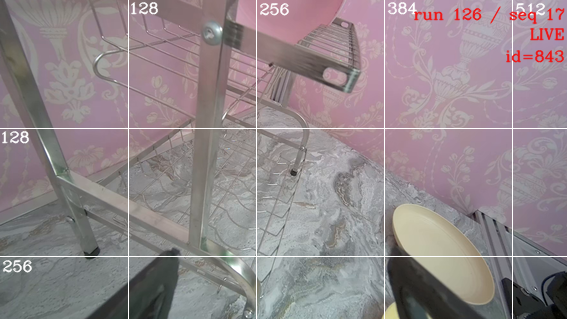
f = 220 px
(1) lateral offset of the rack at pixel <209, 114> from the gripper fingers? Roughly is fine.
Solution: left 4 cm
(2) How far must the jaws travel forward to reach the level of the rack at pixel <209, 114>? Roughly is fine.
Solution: around 6 cm
